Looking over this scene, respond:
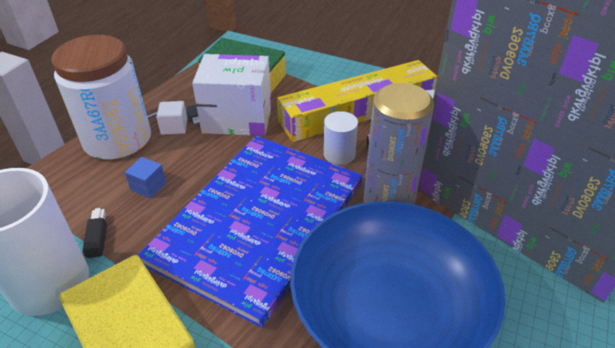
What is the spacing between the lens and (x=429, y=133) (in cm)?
50.4

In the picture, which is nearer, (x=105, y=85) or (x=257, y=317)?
(x=257, y=317)

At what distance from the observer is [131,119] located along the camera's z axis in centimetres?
57.5

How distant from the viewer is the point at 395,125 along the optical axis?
44.6 centimetres

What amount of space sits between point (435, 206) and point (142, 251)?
29.6cm

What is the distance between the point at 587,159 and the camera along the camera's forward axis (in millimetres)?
400

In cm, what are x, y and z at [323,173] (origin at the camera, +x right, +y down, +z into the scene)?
(1.8, 0.0, 56.1)

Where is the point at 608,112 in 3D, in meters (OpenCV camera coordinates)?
(0.214, -0.044, 0.369)

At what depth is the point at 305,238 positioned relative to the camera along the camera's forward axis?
1.506 feet

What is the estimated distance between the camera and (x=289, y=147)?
2.012 ft

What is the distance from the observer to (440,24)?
2607mm

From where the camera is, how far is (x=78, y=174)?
582 mm

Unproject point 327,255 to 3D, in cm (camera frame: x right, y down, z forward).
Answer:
(1.8, 7.5, 47.6)

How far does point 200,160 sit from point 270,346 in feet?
0.812

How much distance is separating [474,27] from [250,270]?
11.02 inches

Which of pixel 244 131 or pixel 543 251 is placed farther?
pixel 244 131

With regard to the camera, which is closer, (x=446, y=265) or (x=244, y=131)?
(x=446, y=265)

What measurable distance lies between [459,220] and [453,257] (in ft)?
0.227

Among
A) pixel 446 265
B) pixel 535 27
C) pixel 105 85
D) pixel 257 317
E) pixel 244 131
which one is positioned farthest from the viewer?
pixel 244 131

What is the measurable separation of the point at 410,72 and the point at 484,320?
0.344 meters

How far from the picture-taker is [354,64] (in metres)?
0.744

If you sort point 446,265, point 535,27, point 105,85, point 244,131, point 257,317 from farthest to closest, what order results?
1. point 244,131
2. point 105,85
3. point 446,265
4. point 257,317
5. point 535,27

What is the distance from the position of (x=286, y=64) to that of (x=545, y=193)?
1.374ft
